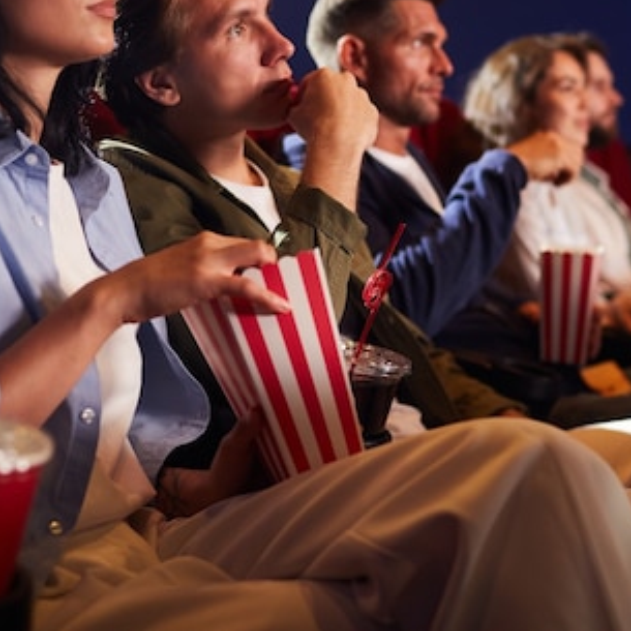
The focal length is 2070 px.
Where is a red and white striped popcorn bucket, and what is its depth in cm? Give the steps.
Position in the image: (284, 367)
Edge pixels: (251, 269), (319, 464)
Apparent size = sqrt((319 - 251)^2 + (464 - 269)^2) = 207 px
Physical size ≈ 16.6 cm
Distance from the camera = focal length * physical size / apparent size = 2070 * 16.6 / 207 = 166.0 cm
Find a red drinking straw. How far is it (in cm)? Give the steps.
Position in the image: (375, 292)
Edge pixels: (352, 369), (402, 222)
Apparent size = sqrt((402 - 352)^2 + (369 - 222)^2) = 155 px
Physical size ≈ 14.2 cm
Distance from the camera = focal length * physical size / apparent size = 2070 * 14.2 / 155 = 189.6 cm
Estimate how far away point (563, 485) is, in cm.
151.0
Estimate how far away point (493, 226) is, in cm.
244.4
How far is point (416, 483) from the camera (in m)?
1.552
